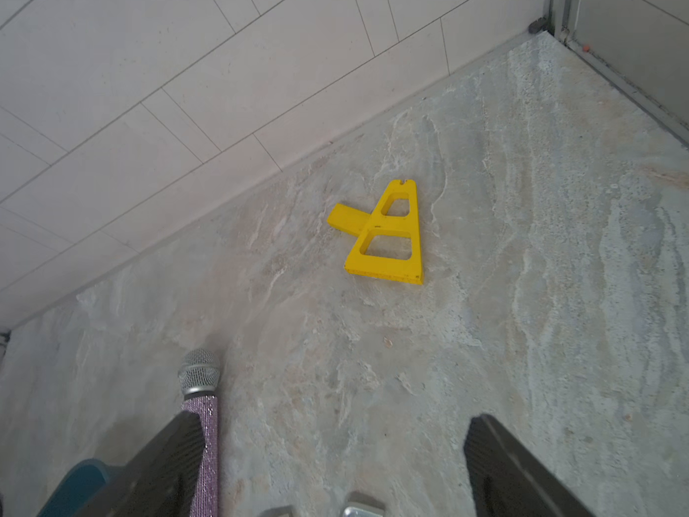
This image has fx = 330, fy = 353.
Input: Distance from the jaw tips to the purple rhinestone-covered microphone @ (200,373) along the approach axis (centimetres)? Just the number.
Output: 23.4
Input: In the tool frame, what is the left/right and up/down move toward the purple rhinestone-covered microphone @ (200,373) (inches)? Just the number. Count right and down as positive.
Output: -6.7, 9.5
